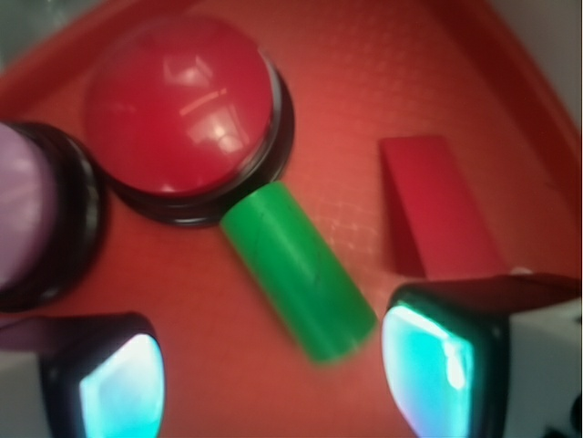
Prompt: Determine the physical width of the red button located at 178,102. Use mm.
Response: 67

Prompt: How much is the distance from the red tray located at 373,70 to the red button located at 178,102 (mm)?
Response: 91

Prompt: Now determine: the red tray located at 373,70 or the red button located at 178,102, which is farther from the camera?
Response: red tray

